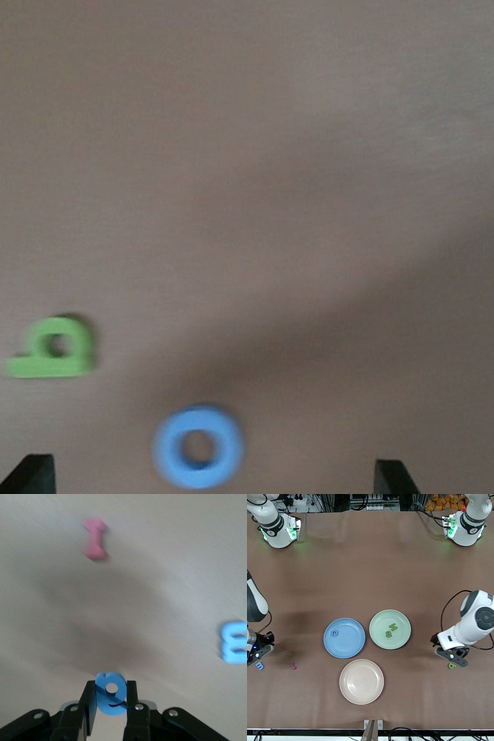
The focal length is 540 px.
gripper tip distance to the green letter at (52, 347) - 9.7 cm
